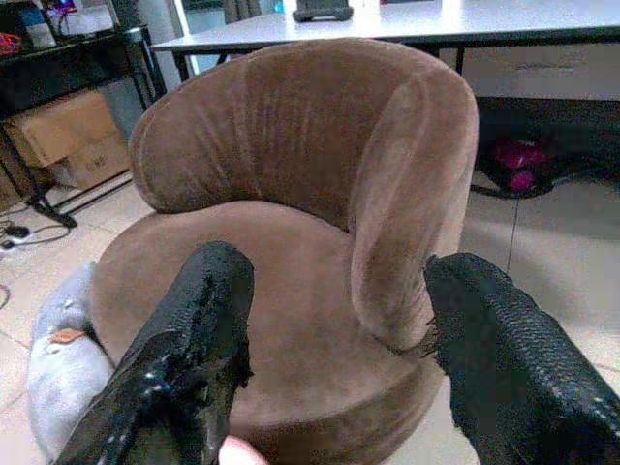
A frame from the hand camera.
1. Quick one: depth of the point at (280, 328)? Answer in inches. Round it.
26
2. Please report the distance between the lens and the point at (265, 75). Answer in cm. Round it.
95
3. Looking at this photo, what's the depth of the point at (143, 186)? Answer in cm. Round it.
100
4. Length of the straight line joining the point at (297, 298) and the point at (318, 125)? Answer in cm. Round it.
39
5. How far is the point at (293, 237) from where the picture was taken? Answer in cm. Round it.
87
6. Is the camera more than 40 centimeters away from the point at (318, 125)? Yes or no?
Yes
